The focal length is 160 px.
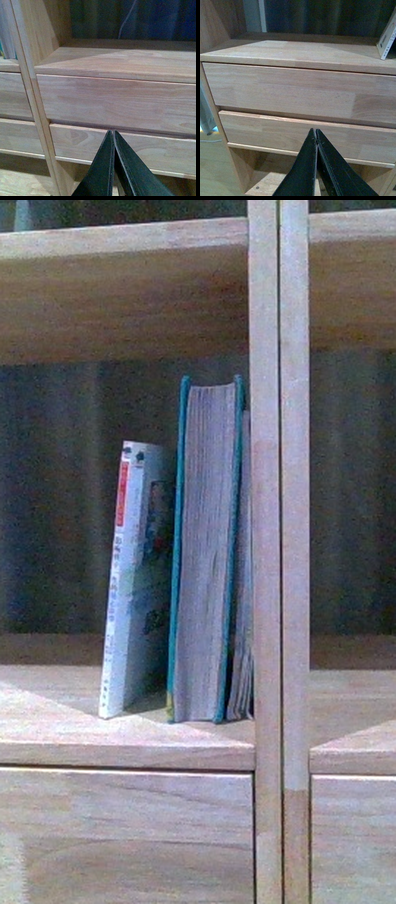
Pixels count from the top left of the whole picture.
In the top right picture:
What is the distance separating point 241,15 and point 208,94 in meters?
0.31

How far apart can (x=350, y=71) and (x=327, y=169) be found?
32.0 cm

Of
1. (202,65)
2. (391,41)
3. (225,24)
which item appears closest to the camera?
(391,41)

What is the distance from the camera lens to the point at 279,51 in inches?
16.53

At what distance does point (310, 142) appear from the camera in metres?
0.08

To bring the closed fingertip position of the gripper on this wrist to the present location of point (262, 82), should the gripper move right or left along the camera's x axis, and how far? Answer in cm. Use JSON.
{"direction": "left", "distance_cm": 9.9}

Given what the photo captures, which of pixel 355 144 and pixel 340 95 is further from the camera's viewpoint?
pixel 355 144

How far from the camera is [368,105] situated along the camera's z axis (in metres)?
0.39

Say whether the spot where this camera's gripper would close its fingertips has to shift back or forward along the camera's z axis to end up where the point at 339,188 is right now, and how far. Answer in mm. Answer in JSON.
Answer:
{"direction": "back", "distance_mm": 43}

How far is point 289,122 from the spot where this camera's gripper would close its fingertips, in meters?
0.36

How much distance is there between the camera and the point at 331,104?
16.13 inches

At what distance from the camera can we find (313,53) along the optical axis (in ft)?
1.35

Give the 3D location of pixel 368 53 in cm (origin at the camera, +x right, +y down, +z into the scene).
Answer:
(18.2, -11.5, 41.8)

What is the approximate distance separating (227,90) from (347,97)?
0.31 meters

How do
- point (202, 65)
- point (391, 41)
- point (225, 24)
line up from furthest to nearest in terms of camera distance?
point (225, 24)
point (202, 65)
point (391, 41)

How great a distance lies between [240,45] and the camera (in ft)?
1.54

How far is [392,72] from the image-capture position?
0.35 meters

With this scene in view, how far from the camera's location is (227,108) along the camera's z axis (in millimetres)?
491

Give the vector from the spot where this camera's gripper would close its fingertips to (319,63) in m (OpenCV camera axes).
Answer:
(0.038, -0.099, 0.259)

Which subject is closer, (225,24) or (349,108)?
(349,108)

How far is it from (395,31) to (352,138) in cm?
28.5

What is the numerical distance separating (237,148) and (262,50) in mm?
411

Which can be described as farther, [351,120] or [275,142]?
[275,142]

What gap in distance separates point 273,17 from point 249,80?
436 millimetres

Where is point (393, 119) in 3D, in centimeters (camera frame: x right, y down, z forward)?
(24.2, 5.4, 40.6)

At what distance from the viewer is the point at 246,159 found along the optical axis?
2.387 feet

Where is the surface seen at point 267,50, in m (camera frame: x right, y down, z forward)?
(-0.080, -0.123, 0.426)
